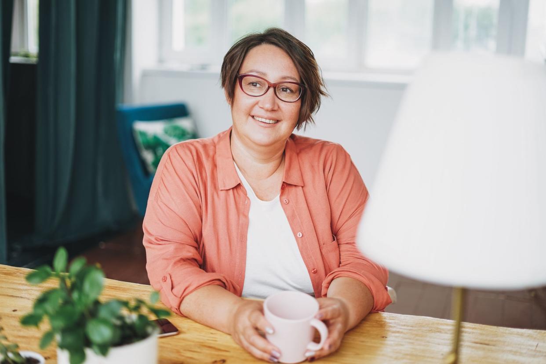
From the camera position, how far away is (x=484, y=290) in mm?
3113

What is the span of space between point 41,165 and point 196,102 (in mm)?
1187

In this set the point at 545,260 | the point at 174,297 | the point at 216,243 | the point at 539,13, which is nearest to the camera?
the point at 545,260

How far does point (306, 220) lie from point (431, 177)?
89 cm

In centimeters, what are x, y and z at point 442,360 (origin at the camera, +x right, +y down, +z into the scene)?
(29, 31, 98)

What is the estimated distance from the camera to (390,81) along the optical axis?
3.77 metres

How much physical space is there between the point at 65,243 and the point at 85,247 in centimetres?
14

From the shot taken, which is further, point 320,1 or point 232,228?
point 320,1

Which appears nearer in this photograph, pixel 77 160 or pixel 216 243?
pixel 216 243

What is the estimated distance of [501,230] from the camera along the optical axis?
0.58 meters

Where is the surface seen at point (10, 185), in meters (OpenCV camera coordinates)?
(-1.87, 0.02, 4.07)

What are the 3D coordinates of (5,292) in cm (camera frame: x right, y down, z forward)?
(-57, 24, 121)

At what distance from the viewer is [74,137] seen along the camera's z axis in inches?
146

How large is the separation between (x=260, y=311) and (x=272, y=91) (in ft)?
2.29

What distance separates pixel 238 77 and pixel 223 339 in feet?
2.45

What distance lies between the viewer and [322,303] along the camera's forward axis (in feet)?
3.63

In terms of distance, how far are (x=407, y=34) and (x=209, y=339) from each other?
11.2ft

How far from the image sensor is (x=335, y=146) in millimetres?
1614

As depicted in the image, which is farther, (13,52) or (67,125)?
(13,52)

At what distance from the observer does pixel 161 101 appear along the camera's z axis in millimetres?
4266

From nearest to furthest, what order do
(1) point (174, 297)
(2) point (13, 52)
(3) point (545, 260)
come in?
(3) point (545, 260)
(1) point (174, 297)
(2) point (13, 52)

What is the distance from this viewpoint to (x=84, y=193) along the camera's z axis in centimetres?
380

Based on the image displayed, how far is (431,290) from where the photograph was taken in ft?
10.5
